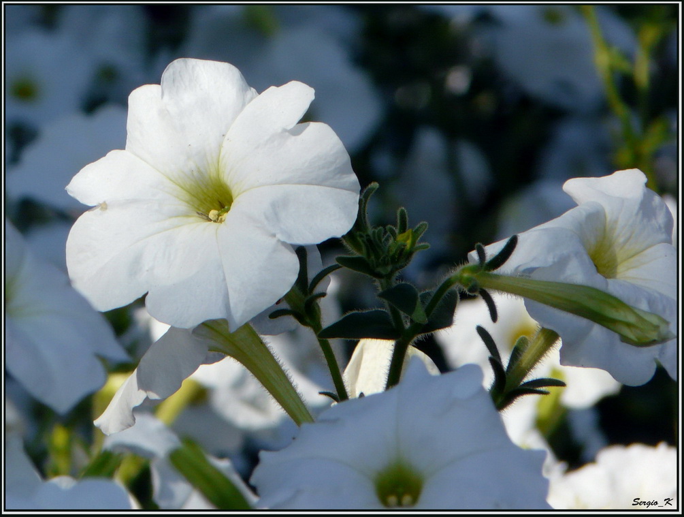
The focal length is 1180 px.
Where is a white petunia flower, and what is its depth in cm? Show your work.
Location: (406, 451)
Endpoints: (258, 464), (540, 451)
Span in pixels = sqrt((540 - 258)**2 + (464 - 451)**2) = 282 px
True span ~ 5.8 cm
Depth = focal length * true span / span in pixels = 1180 * 5.8 / 282 = 24.3 cm
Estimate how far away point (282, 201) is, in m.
0.261
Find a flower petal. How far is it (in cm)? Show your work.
Location: (186, 115)
Endpoints: (137, 154), (237, 70)
Span in pixels = sqrt((237 - 137)**2 + (154 - 70)**2) = 131 px
True span ~ 3.1 cm
Depth = focal length * true span / span in pixels = 1180 * 3.1 / 131 = 27.9 cm
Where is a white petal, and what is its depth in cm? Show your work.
Location: (133, 251)
Endpoints: (67, 267), (214, 231)
Span in pixels = sqrt((214 - 67)**2 + (267 - 231)**2) = 151 px
True span ~ 3.4 cm
Depth = focal length * true span / span in pixels = 1180 * 3.4 / 151 = 26.6 cm
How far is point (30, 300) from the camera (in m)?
0.271
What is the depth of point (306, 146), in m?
0.264
